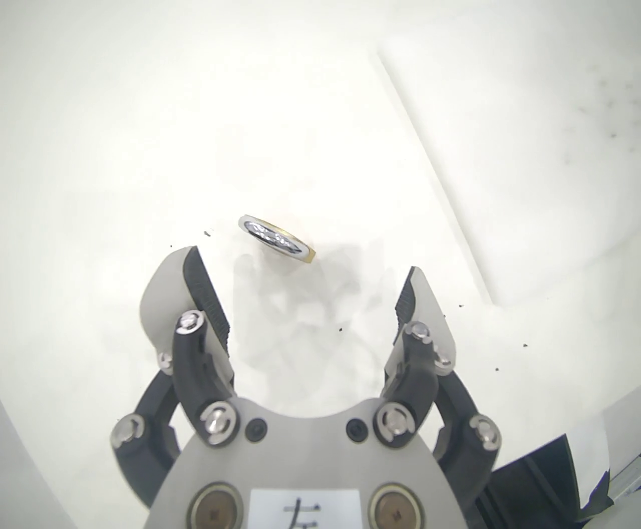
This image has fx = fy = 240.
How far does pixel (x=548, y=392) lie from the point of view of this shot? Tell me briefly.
Maybe 6.9 inches.
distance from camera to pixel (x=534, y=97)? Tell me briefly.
Pixel (x=534, y=97) sits about 6.2 inches away.
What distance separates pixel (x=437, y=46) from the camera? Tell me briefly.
Approximately 6.1 inches.
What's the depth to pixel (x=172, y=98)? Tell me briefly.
Roughly 6.3 inches from the viewpoint.
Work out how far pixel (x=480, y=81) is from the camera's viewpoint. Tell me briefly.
Maybe 6.2 inches.
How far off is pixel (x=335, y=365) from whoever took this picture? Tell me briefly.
The depth is 6.9 inches.
